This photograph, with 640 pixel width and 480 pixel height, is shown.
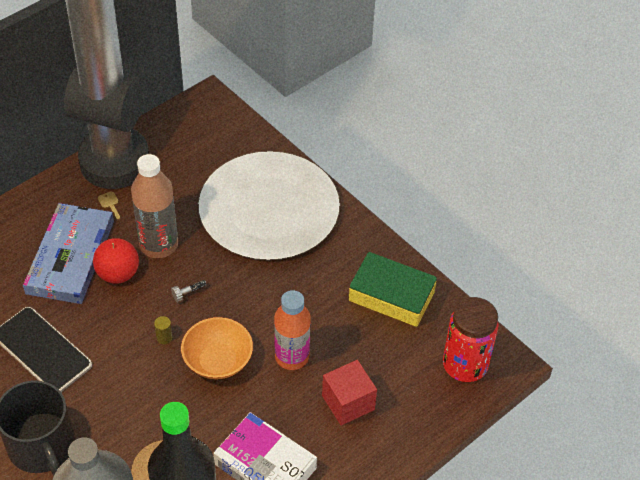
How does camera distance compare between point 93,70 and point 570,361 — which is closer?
point 93,70

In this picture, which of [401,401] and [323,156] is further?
[323,156]

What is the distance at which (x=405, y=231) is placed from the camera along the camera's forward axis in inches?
107.56

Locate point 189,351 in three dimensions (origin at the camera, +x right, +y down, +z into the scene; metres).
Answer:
(-0.180, 0.153, 1.679)

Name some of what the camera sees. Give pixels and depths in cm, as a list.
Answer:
- mug (32, 421): 162.1 cm
- bottle (154, 209): 171.2 cm

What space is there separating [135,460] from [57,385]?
6.26 inches

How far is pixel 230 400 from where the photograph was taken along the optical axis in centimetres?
165.3

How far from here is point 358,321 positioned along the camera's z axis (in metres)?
1.74

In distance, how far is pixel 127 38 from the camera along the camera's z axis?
6.594 ft

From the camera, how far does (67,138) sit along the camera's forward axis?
2062 millimetres

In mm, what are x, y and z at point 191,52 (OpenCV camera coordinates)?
(-324, -473, 3076)

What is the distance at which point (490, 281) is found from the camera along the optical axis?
2.65 m

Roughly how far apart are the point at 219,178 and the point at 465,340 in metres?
0.50

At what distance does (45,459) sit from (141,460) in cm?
12.2

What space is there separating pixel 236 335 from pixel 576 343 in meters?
1.08

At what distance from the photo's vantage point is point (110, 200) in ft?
6.11

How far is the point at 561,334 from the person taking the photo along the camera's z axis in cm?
256.9

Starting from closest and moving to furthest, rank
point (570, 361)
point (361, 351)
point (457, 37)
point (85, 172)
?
point (361, 351) → point (85, 172) → point (570, 361) → point (457, 37)
